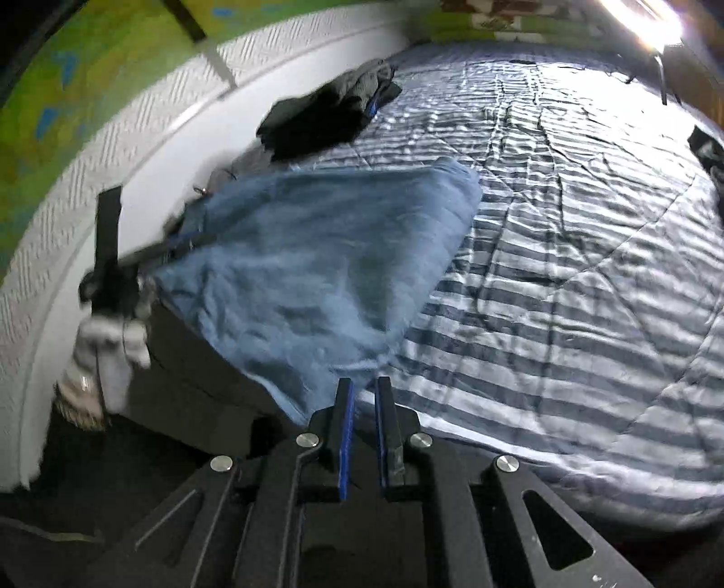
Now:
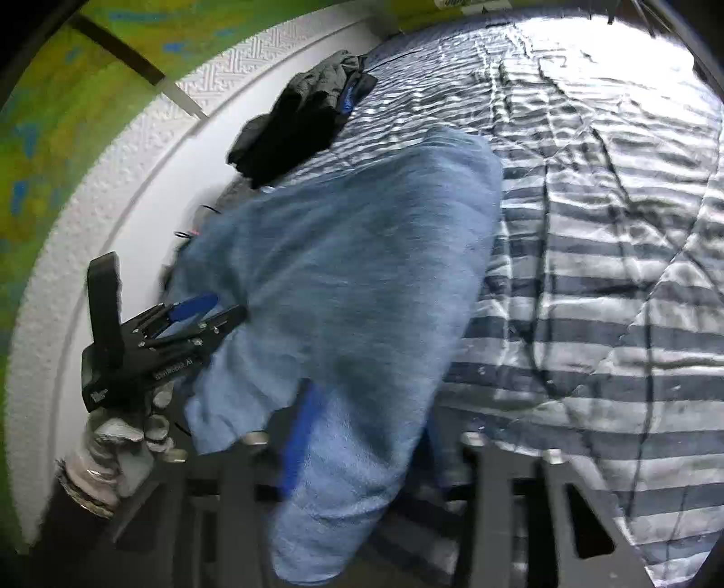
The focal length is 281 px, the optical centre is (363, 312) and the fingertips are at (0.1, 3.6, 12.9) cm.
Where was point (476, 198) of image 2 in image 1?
[459, 210]
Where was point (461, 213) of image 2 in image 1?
[448, 217]
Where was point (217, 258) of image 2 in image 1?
[241, 214]
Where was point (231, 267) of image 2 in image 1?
[257, 224]
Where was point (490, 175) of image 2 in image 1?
[472, 197]
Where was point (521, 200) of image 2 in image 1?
[488, 217]
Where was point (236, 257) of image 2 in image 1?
[263, 215]
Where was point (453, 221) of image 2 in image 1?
[442, 220]
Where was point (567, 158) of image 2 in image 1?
[530, 195]
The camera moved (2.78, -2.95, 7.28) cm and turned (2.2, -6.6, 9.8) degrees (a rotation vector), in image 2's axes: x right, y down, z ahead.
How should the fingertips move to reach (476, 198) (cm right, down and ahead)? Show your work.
In image 1: (459, 210)
Lens distortion: too large to triangulate
Depth by eye: about 12.4 cm
Right of the camera: about 5.6 cm
Down from the camera: about -5.7 cm
From the fingertips = (right, down, depth) - fingertips = (5.6, -5.7, 12.4) - (0.1, 3.6, 12.9) = (5.5, -9.3, -0.5) cm
Would the fingertips close on that exact spot? no
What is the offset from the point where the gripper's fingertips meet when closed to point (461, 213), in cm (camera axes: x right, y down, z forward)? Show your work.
In image 1: (448, 217)
Lens distortion: small
Without the rotation = (448, 217) rotated by (-2.2, 6.6, -9.8) degrees = (466, 209)
Parallax in x = 466 - 461 = 5 px, too small to triangulate
Depth by eye: about 12.0 cm
Right of the camera: about 4.6 cm
Down from the camera: about -4.7 cm
From the fingertips = (right, down, depth) - fingertips = (4.6, -4.7, 12.0) - (0.1, 3.6, 12.9) = (4.5, -8.3, -0.9) cm
Would the fingertips close on that exact spot? no
